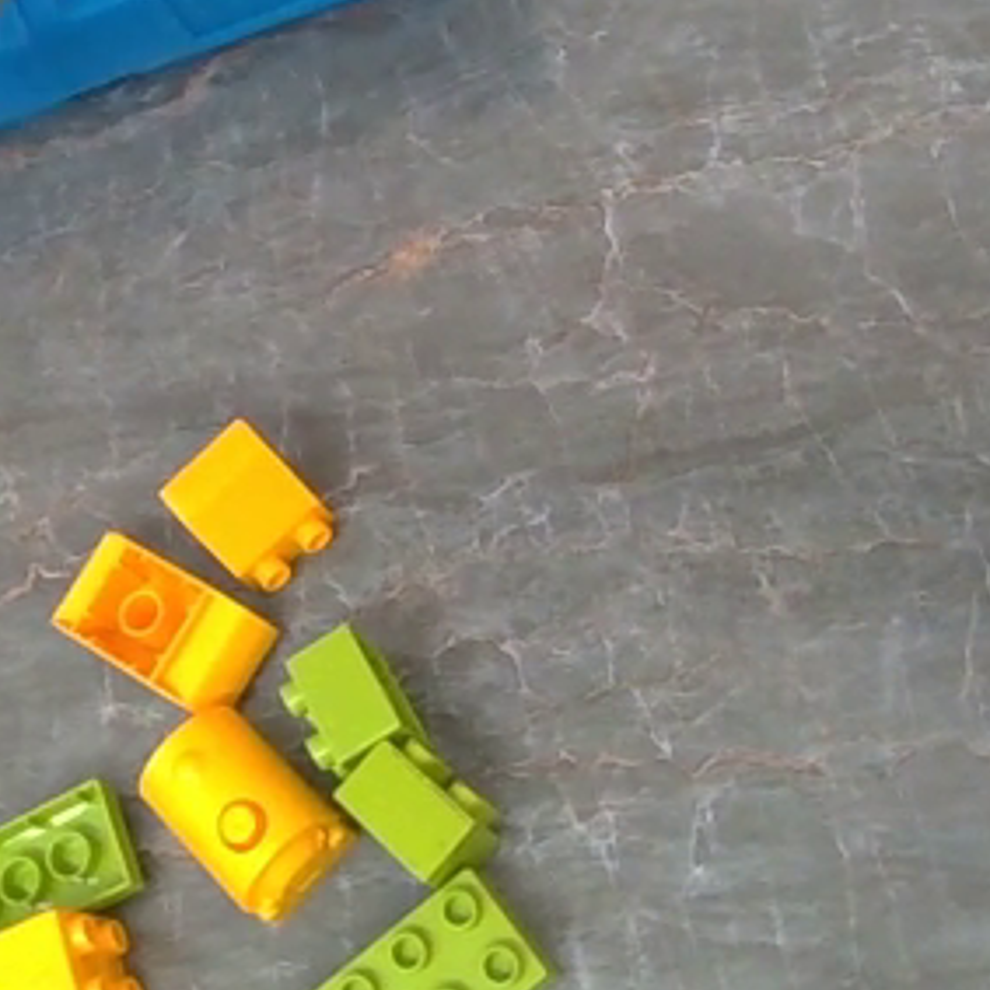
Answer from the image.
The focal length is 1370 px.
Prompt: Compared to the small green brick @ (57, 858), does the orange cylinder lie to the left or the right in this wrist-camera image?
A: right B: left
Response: A

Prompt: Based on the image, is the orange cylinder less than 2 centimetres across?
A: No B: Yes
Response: A

